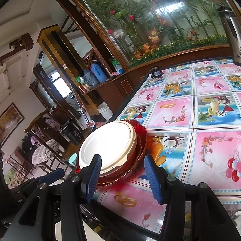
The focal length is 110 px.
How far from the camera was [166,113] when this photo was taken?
32.1 cm

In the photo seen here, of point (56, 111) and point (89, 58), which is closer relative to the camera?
point (89, 58)

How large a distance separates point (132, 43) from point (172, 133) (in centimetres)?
143.5

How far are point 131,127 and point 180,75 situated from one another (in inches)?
16.96

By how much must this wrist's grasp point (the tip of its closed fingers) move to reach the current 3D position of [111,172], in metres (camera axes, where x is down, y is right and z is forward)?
(0.045, -0.019, 0.058)

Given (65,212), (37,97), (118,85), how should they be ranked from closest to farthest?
1. (65,212)
2. (118,85)
3. (37,97)

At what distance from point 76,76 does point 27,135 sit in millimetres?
3531

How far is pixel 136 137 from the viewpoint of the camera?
0.218 metres

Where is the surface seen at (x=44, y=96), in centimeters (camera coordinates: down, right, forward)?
(-98.8, -302.7, 379.3)

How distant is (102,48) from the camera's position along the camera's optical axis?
146.5cm

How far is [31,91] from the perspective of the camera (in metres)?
3.597

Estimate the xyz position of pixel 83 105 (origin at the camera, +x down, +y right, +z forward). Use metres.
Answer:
(-0.319, -0.771, 2.301)

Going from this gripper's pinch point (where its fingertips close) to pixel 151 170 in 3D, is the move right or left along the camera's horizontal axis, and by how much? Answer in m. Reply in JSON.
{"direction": "right", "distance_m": 0.025}

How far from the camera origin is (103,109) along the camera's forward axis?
2065 mm

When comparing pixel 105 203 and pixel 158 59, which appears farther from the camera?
pixel 158 59

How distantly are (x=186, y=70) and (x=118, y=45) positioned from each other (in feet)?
3.982

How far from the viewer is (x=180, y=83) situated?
0.419 meters

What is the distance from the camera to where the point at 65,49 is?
1.807m

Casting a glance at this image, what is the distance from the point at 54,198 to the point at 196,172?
0.201 meters

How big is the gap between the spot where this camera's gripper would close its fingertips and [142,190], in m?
0.102

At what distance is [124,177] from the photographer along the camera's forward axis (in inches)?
7.46

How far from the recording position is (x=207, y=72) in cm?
36.6

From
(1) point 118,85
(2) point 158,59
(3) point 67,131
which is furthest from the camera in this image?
(1) point 118,85

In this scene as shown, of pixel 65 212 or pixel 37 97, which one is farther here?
pixel 37 97

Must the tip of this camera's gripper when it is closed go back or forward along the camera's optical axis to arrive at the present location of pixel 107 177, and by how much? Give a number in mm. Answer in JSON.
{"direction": "forward", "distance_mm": 70}

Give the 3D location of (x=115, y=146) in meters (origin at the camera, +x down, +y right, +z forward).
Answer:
(0.055, -0.010, 0.239)

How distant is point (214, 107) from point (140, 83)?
51.1 cm
